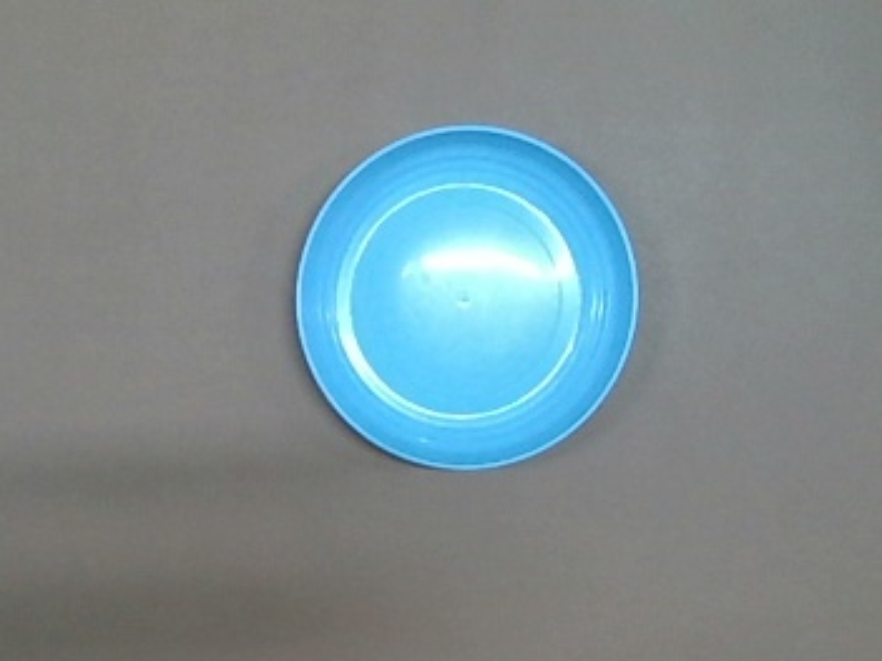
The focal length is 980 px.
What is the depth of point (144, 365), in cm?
59.3
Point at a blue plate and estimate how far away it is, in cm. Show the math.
Position in the image: (466, 292)
Endpoints: (467, 126), (467, 468)
Size in pixels = 468 − 126 = 342 px
Physical size ≈ 19.5 cm
Distance from the camera = focal length × physical size ÷ size in pixels = 980 × 19.5 ÷ 342 = 55.9 cm
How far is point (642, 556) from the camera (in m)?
0.601
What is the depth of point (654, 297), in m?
0.578
